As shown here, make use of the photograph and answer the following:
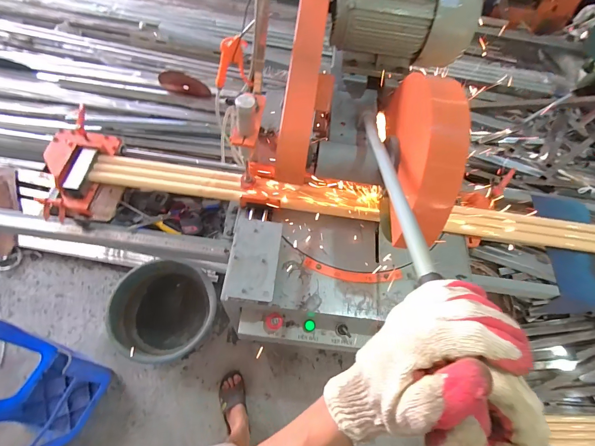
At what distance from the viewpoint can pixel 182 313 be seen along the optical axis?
143.2cm

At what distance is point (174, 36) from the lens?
79.41 inches

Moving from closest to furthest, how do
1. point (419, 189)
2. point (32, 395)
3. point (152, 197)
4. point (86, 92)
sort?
1. point (419, 189)
2. point (152, 197)
3. point (32, 395)
4. point (86, 92)

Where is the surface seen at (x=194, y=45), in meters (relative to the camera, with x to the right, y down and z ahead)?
(-0.663, -1.138, 2.062)

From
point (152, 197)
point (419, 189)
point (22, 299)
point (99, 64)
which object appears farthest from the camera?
point (99, 64)

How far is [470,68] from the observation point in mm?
2045

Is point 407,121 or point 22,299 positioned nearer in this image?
point 407,121

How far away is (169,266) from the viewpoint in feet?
4.59

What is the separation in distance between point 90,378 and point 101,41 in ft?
6.64

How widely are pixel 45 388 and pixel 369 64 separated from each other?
1.62m

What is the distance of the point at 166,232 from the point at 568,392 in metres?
1.75

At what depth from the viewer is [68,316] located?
1.37 m

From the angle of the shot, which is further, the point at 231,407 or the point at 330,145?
the point at 231,407

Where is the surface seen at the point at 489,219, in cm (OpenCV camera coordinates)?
(53.4, -1.0, 89.4)

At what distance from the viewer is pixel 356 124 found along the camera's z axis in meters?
0.77

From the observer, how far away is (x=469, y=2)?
73.0 centimetres

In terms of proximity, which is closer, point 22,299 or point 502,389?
point 502,389

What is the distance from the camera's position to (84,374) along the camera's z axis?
1179 millimetres

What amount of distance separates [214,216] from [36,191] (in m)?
1.42

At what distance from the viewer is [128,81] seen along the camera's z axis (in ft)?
6.53

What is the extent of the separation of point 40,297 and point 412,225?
1.67 metres

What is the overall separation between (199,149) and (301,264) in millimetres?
1336

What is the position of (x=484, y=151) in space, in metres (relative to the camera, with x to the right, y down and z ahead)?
(1.018, -0.391, 1.754)
